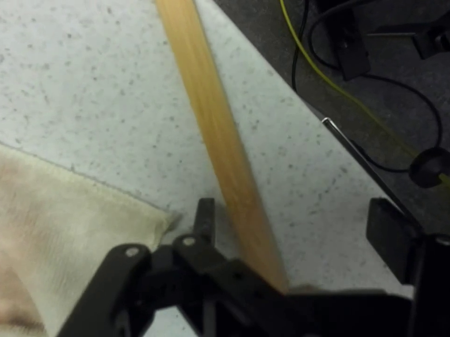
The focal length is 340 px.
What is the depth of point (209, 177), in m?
0.16
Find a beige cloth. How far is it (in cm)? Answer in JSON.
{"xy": [32, 225], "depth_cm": 16.4}
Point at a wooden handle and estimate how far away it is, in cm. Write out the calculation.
Position in the image: (221, 140)
Edge pixels: (207, 150), (240, 139)
Size in the image = sqrt((240 - 207)^2 + (150 - 139)^2) = 35 px
True size: about 1.6 cm
Distance from the camera = focal length * true size / size in the image = 340 * 1.6 / 35 = 15.5 cm
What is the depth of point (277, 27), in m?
0.87
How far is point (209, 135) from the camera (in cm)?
15.3
